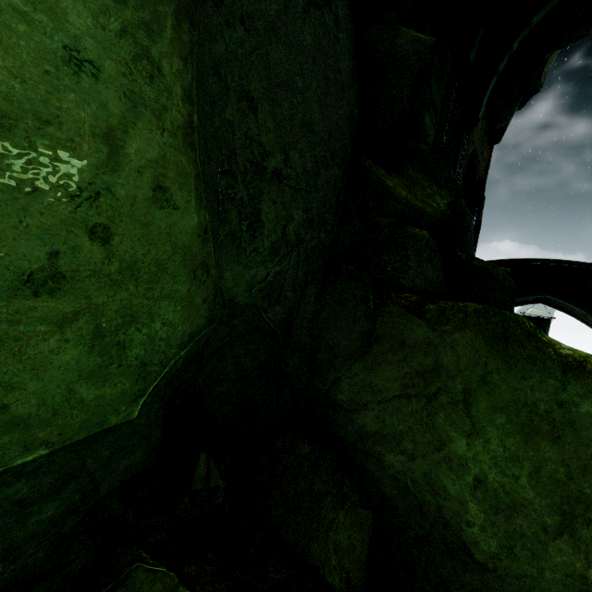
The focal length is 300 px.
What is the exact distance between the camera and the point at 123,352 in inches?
64.6

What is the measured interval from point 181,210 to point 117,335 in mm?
769

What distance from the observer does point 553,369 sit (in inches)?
128

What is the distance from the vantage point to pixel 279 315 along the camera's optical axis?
354 cm

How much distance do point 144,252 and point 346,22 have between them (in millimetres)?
4228

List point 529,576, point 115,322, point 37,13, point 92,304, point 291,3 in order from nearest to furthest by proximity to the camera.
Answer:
point 37,13 → point 92,304 → point 115,322 → point 529,576 → point 291,3

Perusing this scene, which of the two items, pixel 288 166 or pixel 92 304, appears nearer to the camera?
pixel 92 304

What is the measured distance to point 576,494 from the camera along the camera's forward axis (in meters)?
2.76

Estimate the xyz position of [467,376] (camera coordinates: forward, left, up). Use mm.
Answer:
(3217, -1865, -880)

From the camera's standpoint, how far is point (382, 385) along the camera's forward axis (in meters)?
3.40

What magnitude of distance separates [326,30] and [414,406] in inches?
174

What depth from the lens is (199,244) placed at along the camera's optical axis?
6.15ft

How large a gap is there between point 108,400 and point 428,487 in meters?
2.96

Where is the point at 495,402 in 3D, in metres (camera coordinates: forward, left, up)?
(3.08, -2.07, -1.11)

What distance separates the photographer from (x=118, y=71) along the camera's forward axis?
1.23 meters

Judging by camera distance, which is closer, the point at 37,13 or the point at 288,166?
the point at 37,13

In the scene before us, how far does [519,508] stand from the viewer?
2.72m

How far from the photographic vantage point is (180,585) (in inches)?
79.7

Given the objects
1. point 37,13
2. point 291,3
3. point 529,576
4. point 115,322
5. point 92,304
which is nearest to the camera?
point 37,13

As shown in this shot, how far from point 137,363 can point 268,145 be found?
95.7 inches

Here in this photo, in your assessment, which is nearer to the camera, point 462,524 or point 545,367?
point 462,524

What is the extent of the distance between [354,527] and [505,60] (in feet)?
58.5

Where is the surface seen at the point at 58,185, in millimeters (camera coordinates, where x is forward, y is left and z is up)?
(1185, 950, 442)
